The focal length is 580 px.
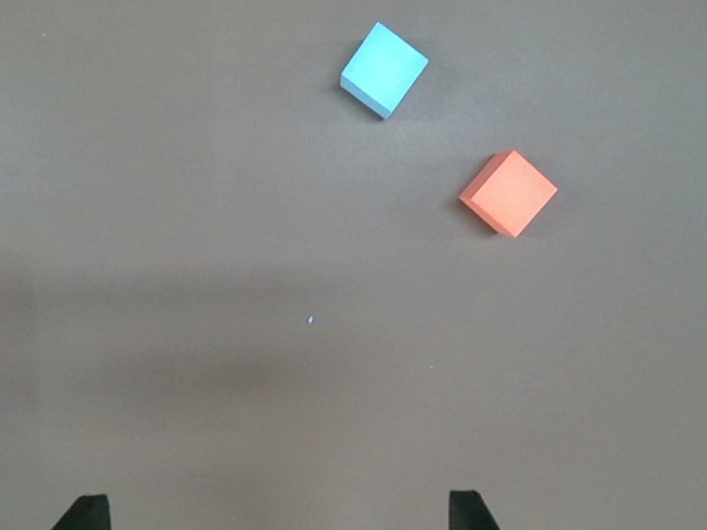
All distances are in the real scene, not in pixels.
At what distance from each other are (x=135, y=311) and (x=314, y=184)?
0.801 feet

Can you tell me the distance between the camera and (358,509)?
67.1 centimetres

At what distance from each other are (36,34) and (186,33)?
0.16m

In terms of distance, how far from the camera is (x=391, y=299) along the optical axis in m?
0.64

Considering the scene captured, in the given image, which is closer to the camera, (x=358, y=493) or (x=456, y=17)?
(x=456, y=17)

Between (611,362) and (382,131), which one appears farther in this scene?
(611,362)

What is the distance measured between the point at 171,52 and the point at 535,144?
39.4cm

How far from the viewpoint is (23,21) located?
587mm

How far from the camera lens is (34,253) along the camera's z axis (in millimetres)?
617

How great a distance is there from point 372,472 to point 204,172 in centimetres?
39.2

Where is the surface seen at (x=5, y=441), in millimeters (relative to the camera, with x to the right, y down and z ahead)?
(-413, 209, 643)

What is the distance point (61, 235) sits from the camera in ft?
2.02

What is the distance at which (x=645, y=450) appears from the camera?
26.56 inches

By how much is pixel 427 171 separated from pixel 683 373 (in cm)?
37.2

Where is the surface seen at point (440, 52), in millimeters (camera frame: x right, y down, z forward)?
(89, -219, 609)

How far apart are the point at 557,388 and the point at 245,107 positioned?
0.47 metres

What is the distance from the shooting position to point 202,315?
2.080 ft

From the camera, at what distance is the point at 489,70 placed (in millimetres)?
614

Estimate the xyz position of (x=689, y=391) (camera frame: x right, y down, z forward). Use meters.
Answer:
(0.382, 0.144, 0.667)

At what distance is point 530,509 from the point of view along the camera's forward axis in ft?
2.23

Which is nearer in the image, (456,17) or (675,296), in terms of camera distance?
(456,17)
